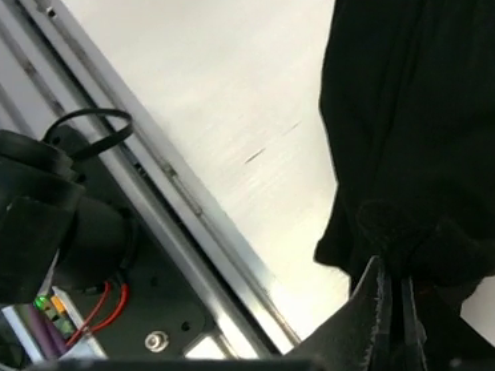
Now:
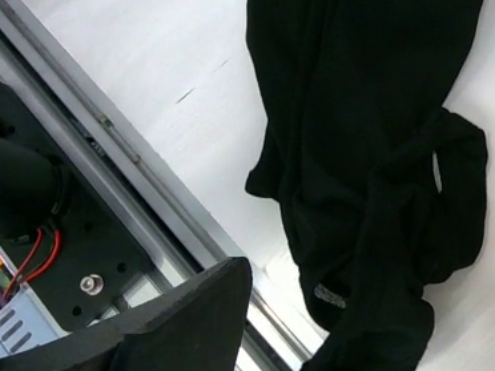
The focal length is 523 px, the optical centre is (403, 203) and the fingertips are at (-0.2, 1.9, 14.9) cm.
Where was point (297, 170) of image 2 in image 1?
[366, 242]
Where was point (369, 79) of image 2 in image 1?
[442, 157]
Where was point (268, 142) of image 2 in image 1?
[337, 211]
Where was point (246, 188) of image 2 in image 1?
[315, 257]
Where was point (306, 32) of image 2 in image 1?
[381, 105]
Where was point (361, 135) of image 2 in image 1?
[433, 213]
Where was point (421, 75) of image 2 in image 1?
[492, 157]
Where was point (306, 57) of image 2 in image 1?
[381, 130]
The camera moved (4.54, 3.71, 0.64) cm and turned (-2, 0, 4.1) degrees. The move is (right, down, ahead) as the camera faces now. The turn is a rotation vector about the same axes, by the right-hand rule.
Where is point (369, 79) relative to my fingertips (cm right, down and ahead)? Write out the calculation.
Match in image 1: (442, 157)
Lens distortion: small
Corrected for the turn = (442, 157) rotated by (2, 0, -4.1) degrees = (438, 136)
Shift in x = 438 - 369 = 69 px
Pixels from centre = 438 - 403 = 35 px
Depth = (focal length × move right - pixels from centre × move ahead) / shift = (523 × 4.54 - 35 × 0.64) / 69 = (2374.42 - 22.4) / 69 = 2352.02 / 69 = 34.1 cm
Right of the camera = (x - centre x) × depth / focal length = (369 - 403) × 34.1 / 523 = -2.2 cm
Down from the camera = (y - centre y) × depth / focal length = (79 - 203) × 34.1 / 523 = -8.1 cm
Offset = (right, down, depth) - fingertips = (-2.2, -8.1, 34.1) - (-0.2, 1.9, 14.9) = (-2.0, -10.0, 19.2) cm
If I closed now, would that point be between the fingertips? no
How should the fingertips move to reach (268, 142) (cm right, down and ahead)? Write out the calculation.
Match in image 1: (337, 211)
Lens distortion: small
Corrected for the turn = (337, 211) rotated by (2, 0, -4.1) degrees = (337, 197)
Shift in x = 337 - 268 = 69 px
Pixels from centre = 337 - 403 = -66 px
Depth = (focal length × move right - pixels from centre × move ahead) / shift = (523 × 4.54 - (-66) × 0.64) / 69 = (2374.42 - (-42.24)) / 69 = 2416.66 / 69 = 35.0 cm
Right of the camera = (x - centre x) × depth / focal length = (268 - 403) × 35.0 / 523 = -9.0 cm
Down from the camera = (y - centre y) × depth / focal length = (142 - 203) × 35.0 / 523 = -4.1 cm
Offset = (right, down, depth) - fingertips = (-9.0, -4.1, 35.0) - (-0.2, 1.9, 14.9) = (-8.8, -6.0, 20.1) cm
If I closed now, would that point be between the fingertips? no
